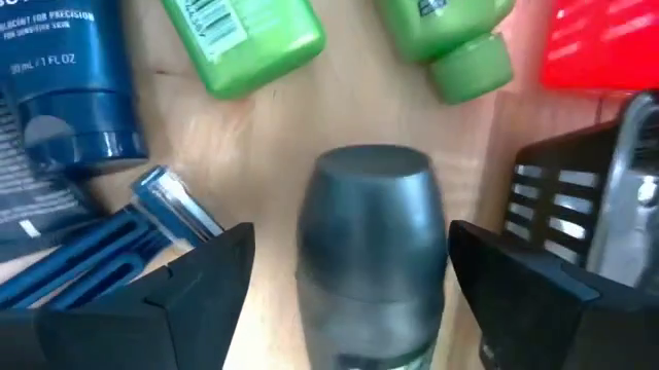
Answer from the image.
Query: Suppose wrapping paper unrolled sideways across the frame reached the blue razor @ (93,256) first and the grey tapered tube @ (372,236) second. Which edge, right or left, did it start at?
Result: left
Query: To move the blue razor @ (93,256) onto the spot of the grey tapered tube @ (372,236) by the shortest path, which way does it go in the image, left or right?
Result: right
